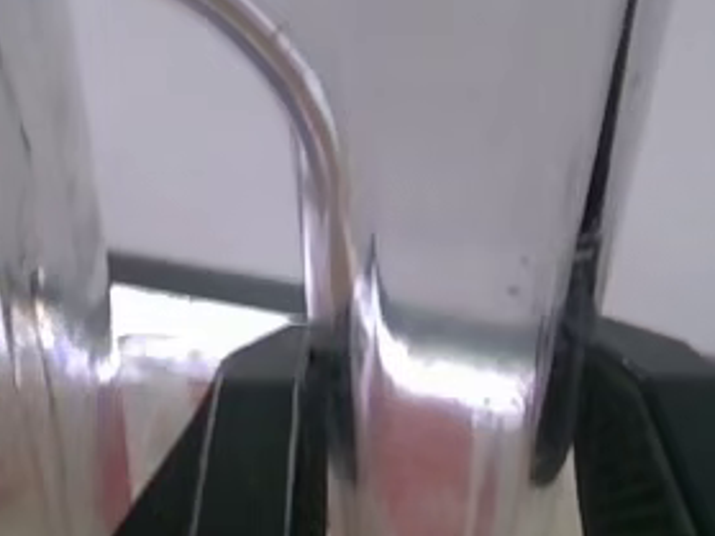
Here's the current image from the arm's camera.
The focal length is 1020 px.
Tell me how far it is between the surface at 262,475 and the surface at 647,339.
3.7 centimetres

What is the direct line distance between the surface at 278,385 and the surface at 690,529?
3.1 centimetres

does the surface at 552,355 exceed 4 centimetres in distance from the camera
Yes

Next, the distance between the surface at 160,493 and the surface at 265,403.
1.1 centimetres

